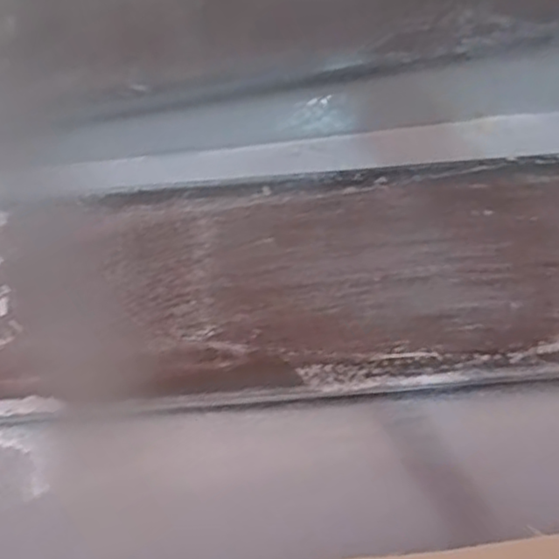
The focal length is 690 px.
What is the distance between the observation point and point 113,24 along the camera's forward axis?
877 millimetres

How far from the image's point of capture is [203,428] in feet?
2.316

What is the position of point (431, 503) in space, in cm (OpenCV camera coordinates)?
(25.7, 37.9, 111.9)

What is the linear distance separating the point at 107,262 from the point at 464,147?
18.30 inches

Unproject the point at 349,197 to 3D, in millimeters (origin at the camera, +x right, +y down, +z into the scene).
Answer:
(82, -92, 803)

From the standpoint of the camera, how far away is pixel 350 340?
71.2 centimetres

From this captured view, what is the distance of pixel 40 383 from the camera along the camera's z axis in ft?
2.356

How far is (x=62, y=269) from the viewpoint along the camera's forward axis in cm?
76.4

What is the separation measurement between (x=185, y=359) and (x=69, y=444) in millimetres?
144

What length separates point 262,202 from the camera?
806 mm

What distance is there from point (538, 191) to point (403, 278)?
194 millimetres

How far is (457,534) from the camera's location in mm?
1110

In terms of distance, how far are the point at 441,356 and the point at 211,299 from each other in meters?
0.251

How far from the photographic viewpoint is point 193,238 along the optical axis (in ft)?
2.577

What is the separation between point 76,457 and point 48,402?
0.064 m

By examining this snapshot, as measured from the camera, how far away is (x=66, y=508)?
685mm

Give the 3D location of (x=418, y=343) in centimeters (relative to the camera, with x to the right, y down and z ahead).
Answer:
(14.5, 6.8, 70.5)

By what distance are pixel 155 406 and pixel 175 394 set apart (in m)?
0.023
